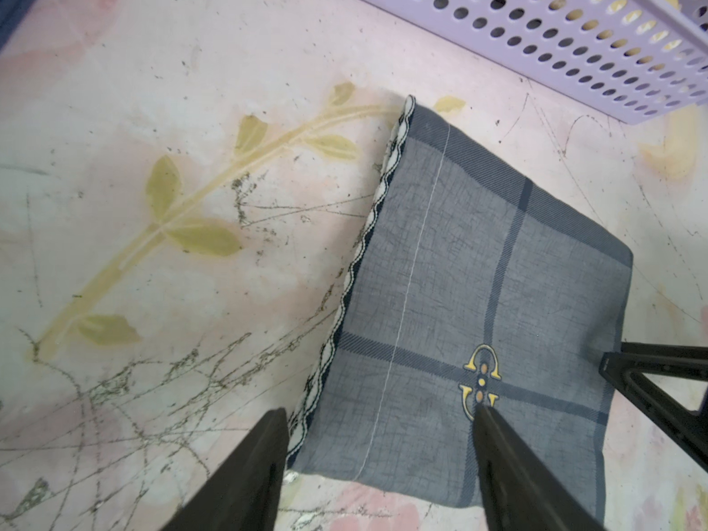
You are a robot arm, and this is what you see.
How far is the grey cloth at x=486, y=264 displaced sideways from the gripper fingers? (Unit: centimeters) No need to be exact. right: 6 cm
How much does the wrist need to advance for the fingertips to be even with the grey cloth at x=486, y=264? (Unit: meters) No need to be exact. 0.10 m
